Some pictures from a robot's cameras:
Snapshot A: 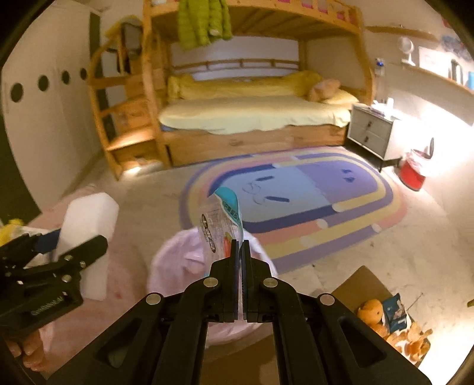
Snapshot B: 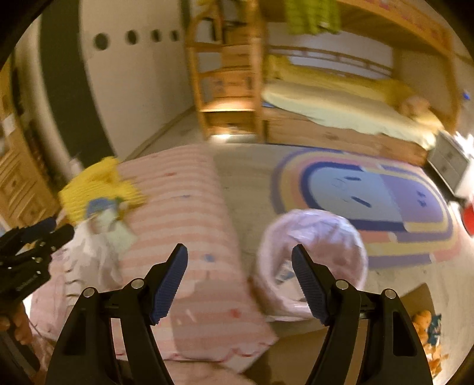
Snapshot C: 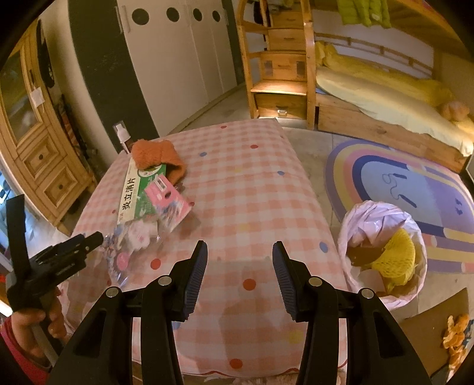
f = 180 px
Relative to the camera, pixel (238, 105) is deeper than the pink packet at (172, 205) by 151 cm.
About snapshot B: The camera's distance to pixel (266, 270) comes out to 37 cm.
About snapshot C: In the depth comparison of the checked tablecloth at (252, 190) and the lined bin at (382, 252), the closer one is the checked tablecloth.
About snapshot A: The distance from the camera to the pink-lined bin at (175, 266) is 42 cm.
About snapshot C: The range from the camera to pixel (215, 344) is 13 cm.
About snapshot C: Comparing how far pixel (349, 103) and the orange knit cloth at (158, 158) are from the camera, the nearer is the orange knit cloth at (158, 158).
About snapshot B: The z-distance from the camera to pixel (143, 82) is 125 cm.
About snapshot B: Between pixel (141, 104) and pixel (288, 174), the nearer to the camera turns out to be pixel (288, 174).
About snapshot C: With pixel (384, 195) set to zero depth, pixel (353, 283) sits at -43 cm.
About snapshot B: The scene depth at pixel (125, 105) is 115 cm.
